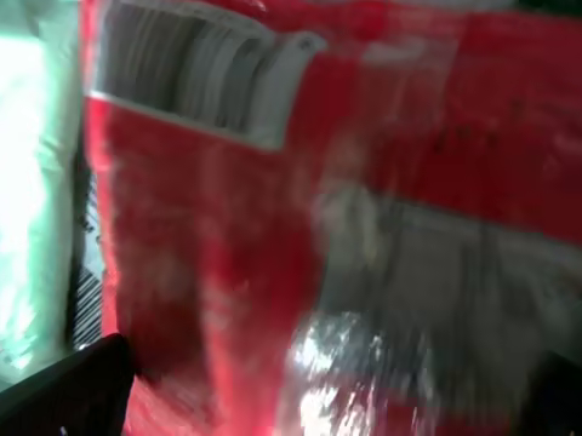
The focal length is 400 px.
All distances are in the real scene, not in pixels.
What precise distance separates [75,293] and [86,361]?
0.04 meters

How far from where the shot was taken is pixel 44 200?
9.5 centimetres

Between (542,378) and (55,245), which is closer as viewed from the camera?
(542,378)

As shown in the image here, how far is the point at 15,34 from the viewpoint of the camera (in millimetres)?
78

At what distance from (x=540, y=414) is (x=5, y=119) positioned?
0.416 ft

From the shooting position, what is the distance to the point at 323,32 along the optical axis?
71 millimetres

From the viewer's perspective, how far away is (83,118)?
0.09 m

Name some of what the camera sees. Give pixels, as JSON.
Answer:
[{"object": "red packet", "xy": [408, 244]}]

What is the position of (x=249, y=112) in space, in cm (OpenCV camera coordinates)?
(-0.8, -2.0, 7.3)

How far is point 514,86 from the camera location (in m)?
0.07

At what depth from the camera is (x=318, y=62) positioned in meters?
0.07

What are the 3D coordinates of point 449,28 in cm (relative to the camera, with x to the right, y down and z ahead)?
(2.8, -3.4, 6.8)

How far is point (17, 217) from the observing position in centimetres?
9.6

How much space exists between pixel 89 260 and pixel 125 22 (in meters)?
0.07

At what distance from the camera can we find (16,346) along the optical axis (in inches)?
4.57

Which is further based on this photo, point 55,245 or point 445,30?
point 55,245

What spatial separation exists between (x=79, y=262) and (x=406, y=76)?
9.7 centimetres

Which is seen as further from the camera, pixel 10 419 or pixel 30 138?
pixel 30 138
